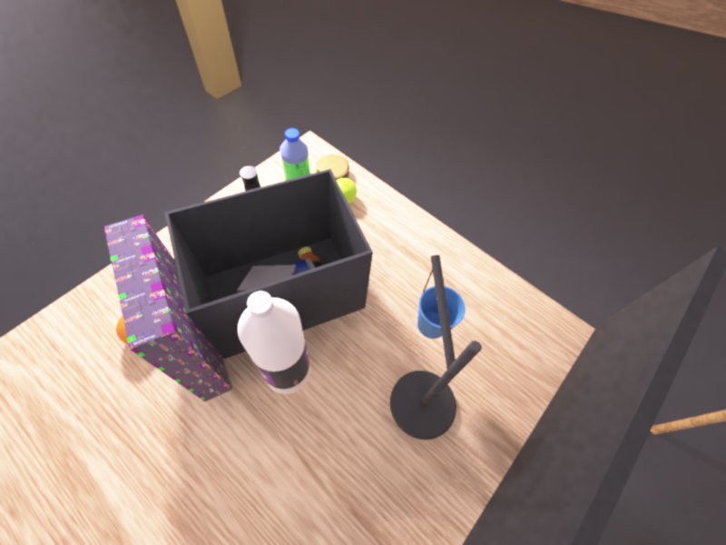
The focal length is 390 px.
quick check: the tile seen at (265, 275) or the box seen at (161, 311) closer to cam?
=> the box
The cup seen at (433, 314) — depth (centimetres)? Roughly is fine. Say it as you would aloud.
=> seventy centimetres
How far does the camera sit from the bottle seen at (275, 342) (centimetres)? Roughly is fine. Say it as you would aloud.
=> fifty-two centimetres
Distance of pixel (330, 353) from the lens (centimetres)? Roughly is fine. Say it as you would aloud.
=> seventy-eight centimetres
